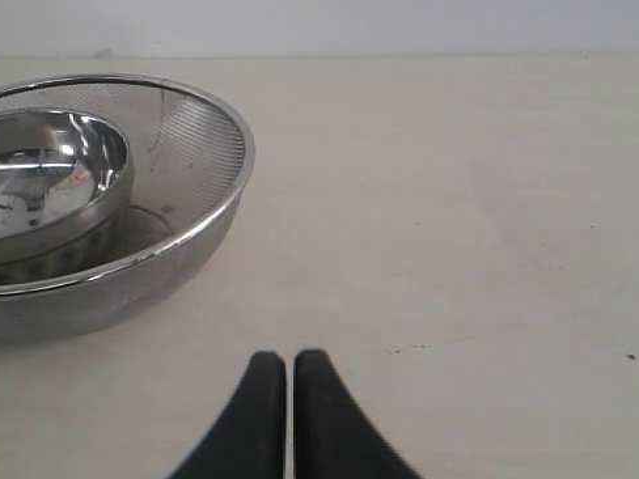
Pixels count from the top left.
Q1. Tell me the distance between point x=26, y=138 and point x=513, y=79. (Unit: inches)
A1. ~16.4 inches

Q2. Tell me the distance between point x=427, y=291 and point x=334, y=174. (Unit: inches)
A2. ~5.2 inches

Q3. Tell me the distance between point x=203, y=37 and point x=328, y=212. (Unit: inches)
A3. ~12.0 inches

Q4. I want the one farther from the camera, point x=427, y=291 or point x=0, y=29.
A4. point x=0, y=29

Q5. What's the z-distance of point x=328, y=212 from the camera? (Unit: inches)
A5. ~16.7 inches

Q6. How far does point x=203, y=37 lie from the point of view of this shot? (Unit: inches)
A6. ~25.0 inches

